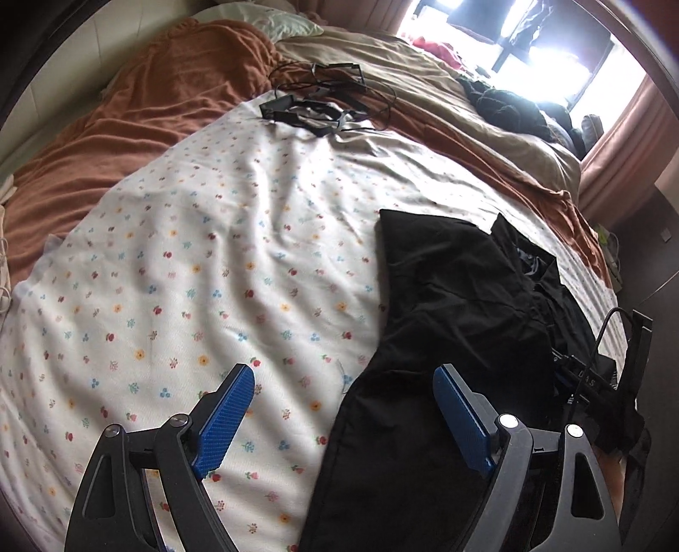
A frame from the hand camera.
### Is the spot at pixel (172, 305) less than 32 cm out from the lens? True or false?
true

